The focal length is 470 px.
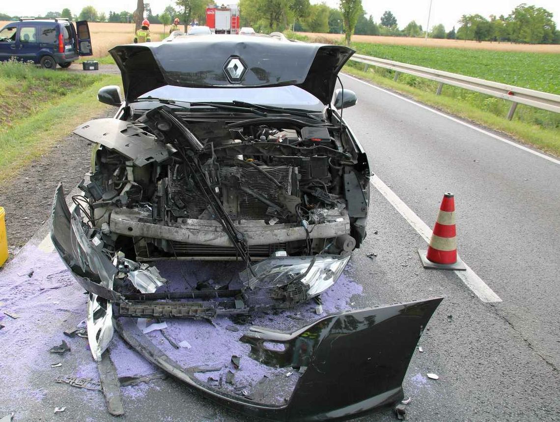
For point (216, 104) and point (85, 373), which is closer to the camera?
point (85, 373)

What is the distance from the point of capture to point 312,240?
382 cm

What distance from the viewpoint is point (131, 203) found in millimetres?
3762

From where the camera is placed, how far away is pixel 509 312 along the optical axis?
3.94 m

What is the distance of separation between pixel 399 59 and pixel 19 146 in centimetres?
2509

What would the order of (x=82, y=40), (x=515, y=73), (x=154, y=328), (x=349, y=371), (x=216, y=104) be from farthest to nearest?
(x=515, y=73) → (x=82, y=40) → (x=216, y=104) → (x=154, y=328) → (x=349, y=371)

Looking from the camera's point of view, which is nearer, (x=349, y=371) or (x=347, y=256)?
(x=349, y=371)

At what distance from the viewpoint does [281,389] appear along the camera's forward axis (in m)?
2.96

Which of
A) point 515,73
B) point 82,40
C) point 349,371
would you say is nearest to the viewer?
point 349,371

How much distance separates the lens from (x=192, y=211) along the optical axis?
379 cm

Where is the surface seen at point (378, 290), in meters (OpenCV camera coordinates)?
(0.86, 0.70, 4.15)

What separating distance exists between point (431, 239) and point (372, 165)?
3.35 meters

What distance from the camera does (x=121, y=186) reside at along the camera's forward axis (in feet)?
12.7

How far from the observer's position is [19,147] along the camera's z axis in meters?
7.93

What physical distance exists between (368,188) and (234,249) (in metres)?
1.32

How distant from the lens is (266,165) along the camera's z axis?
391cm

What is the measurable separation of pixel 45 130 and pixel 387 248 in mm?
7416

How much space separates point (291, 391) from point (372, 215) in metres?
3.32

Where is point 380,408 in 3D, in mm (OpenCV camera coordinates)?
(575, 1129, 2713)

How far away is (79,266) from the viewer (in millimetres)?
3064

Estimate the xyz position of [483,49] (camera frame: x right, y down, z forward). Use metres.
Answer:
(24.49, -19.40, 57.16)

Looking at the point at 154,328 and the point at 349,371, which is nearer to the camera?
the point at 349,371

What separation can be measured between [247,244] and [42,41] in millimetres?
18344
